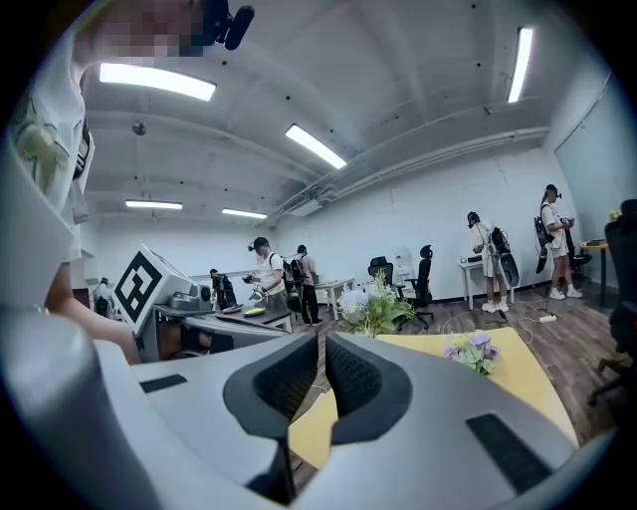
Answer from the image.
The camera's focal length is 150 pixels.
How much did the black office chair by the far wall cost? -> The photo can't tell me what the chair cost.
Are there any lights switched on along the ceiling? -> Yes, several ceiling lights are on.
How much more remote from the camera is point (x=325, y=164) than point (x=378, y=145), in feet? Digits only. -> 4.2
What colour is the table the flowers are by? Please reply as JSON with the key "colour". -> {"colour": "yellow"}
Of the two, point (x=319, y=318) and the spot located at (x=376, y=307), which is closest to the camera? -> spot located at (x=376, y=307)
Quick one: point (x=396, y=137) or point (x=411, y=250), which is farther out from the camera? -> point (x=411, y=250)
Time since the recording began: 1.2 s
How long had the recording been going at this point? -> The recording had been going for 1.2 seconds.
